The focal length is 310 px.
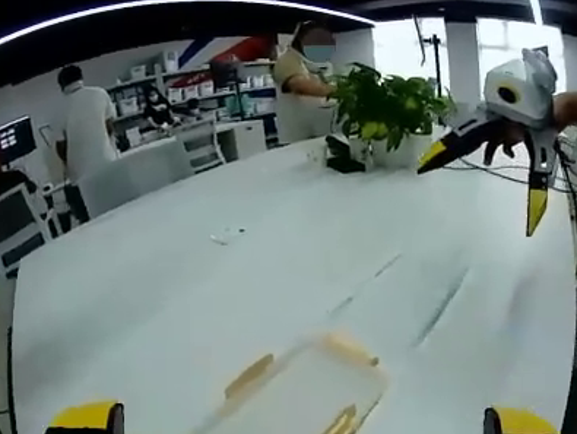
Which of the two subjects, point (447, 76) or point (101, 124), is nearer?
point (101, 124)

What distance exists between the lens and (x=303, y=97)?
5.649ft

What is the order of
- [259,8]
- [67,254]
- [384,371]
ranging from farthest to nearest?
[259,8], [67,254], [384,371]

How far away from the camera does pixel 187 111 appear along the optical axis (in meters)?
5.275

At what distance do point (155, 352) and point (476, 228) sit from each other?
568 mm

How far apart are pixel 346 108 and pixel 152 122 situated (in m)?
4.308

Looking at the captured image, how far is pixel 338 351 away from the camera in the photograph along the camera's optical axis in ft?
0.973

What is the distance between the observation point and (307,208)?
2.213 feet

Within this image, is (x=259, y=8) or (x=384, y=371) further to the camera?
(x=259, y=8)

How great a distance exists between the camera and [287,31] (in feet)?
20.034

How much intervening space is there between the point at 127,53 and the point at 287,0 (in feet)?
9.999

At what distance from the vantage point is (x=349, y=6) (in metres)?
5.090

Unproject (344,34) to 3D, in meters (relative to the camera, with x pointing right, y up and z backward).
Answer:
(1.143, 4.141, -5.986)

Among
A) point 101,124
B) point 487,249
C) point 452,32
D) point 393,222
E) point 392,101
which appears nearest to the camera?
point 487,249

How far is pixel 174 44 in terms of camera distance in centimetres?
519.9

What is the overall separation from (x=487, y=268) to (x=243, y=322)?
1.181ft

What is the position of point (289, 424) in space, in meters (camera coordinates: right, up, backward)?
(-0.001, -0.177, -0.223)

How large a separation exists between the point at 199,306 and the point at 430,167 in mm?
348

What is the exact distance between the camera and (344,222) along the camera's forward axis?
58.5 cm

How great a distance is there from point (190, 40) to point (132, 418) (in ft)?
21.782

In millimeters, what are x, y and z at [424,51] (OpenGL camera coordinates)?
(940, 1240, -1861)

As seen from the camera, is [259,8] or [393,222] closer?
[393,222]

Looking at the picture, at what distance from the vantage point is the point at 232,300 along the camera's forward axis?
403mm
